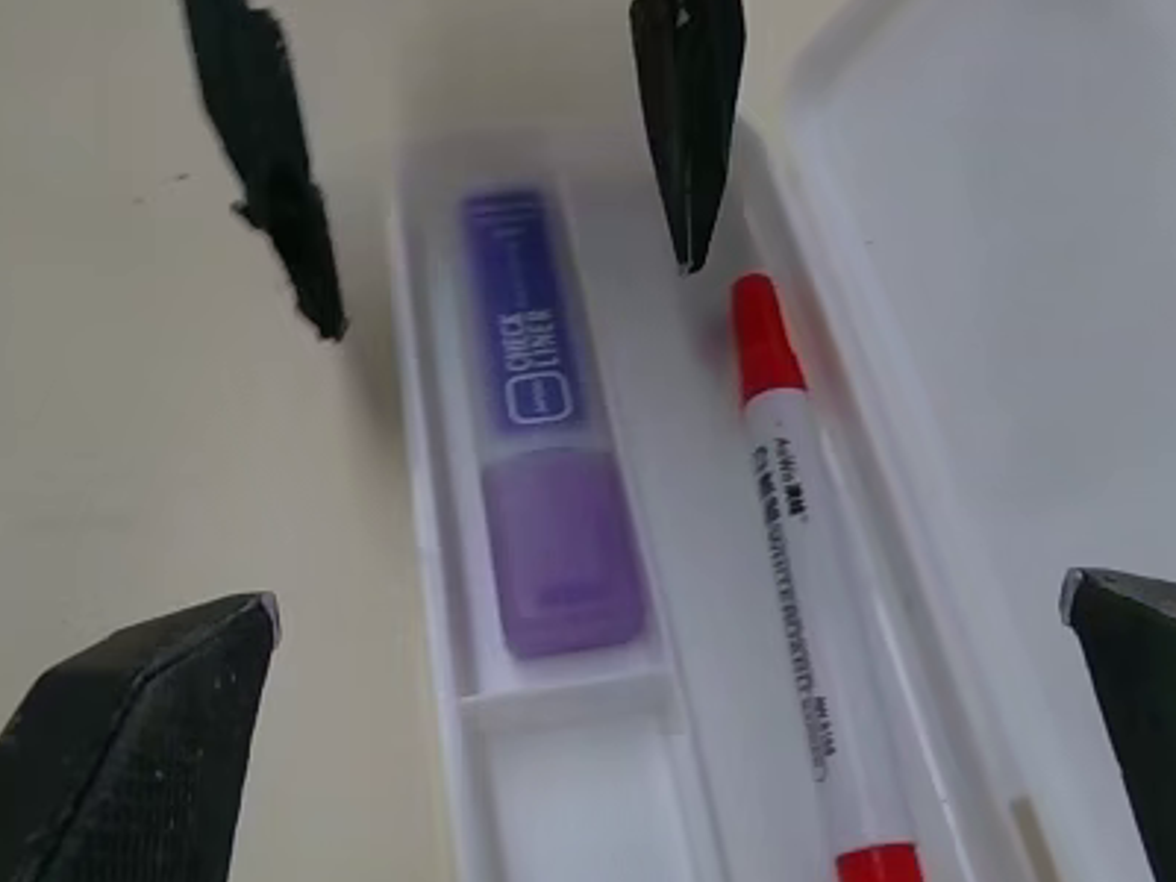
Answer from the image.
**Question:** Would pushing the red marker at (845, 712) to the right, as seen from the camera, move it toward the purple marker at (563, 542)?
**Answer:** No.

**Question:** Would a person facing the camera see the purple marker at (563, 542) to the left of the red marker at (845, 712)?
**Answer:** No.

**Question:** Suppose the image is mirrored so that its left and right trade places. Is the white case at (1145, 307) then on the right or left side?
**Answer:** Left.

